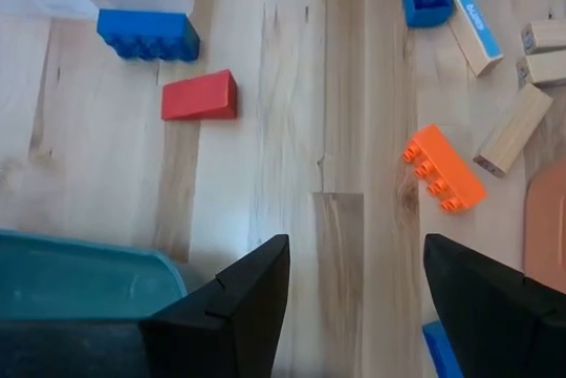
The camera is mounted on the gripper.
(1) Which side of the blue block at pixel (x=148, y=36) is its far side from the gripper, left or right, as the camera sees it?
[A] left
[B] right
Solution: A
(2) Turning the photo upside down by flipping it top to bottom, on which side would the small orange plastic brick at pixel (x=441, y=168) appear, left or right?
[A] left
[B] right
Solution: B
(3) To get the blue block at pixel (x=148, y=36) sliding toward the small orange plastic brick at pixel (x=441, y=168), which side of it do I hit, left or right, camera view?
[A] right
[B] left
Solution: B
